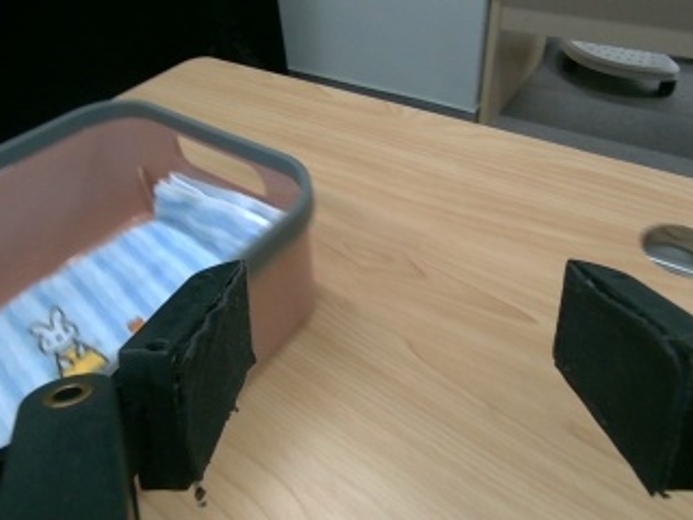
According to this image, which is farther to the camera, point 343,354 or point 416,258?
point 416,258

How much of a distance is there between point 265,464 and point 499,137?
12.50 inches

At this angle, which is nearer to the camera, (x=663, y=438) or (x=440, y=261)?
(x=663, y=438)

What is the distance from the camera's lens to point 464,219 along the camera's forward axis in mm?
330

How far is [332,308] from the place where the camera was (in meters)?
0.28

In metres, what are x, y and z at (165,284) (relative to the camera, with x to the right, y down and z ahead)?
(-0.105, 0.015, 0.277)

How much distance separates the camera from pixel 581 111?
1.49 meters

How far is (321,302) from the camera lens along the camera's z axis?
290mm

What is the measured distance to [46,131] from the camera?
0.29 meters

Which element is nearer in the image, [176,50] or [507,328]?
[507,328]

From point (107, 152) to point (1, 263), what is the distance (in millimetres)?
95

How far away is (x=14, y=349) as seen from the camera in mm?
255

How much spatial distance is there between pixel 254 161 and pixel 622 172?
0.916 feet

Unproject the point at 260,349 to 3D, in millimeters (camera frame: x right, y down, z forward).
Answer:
(-44, 47, 248)

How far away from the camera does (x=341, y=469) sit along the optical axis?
218 mm

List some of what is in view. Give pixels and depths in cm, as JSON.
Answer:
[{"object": "towel", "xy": [37, 334], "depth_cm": 26.1}]

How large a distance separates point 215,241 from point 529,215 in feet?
0.70

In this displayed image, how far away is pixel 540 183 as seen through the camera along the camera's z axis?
35.2 cm
